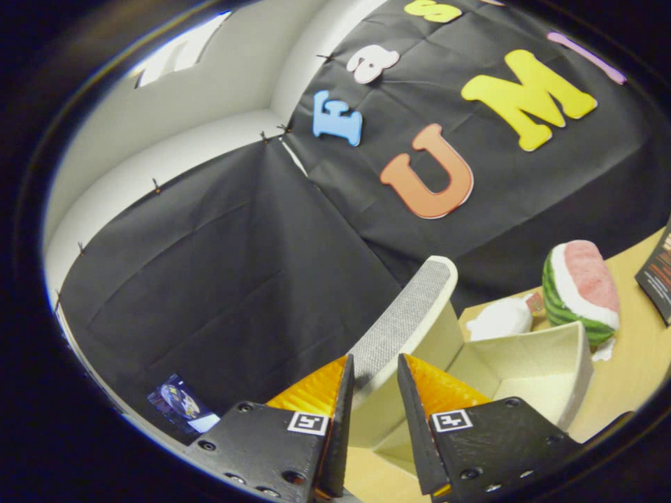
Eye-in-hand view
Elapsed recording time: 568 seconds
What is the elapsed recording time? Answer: 568 seconds
Tell me the distance between the camera and the spot at column 383, row 207. [m] Format: JSON Answer: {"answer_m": 0.854}
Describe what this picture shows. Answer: A fisheye view past a two-fingered gripper shows an open fabric-covered box and a watermelon-slice plush on a light wooden table, with colorful letters on a black backdrop behind.
Can you tell how far the spot at column 361, row 297 is from the camera, in m? Format: JSON Answer: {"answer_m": 0.881}
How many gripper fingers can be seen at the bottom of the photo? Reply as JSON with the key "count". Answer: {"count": 2}
At what distance from the camera does the spot near column 500, row 319 appear, in m? Format: JSON Answer: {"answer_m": 0.348}
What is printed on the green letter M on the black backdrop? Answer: The M is yellow, with nothing printed on it.
